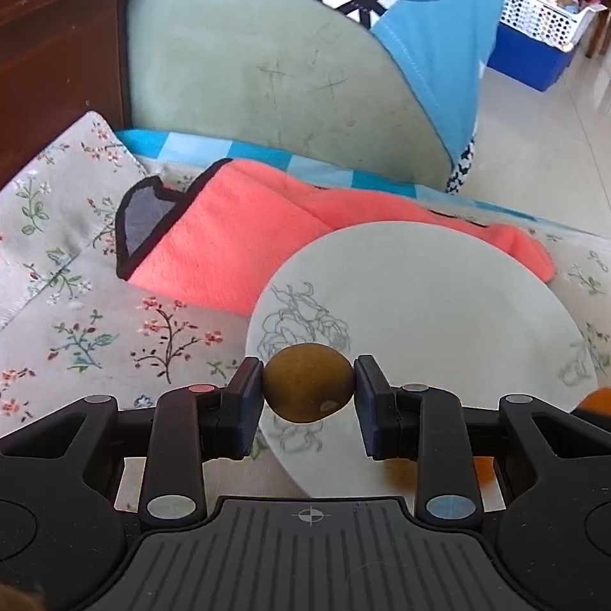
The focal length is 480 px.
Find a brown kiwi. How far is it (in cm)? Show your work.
Pixel: (308, 383)
Endpoints: (309, 343), (309, 423)
Size in pixels = 423 − 343 = 80 px
Physical size ≈ 2.5 cm
Distance from the camera = focal length × physical size / size in pixels = 480 × 2.5 / 80 = 15.0 cm
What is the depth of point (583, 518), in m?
0.05
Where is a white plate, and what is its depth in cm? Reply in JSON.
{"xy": [440, 298], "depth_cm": 28.8}
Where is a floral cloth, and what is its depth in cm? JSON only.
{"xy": [12, 298], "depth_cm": 25.4}
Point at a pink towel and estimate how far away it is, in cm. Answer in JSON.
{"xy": [248, 241], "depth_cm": 28.5}
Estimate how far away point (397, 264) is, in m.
0.30
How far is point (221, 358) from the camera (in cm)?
24.9
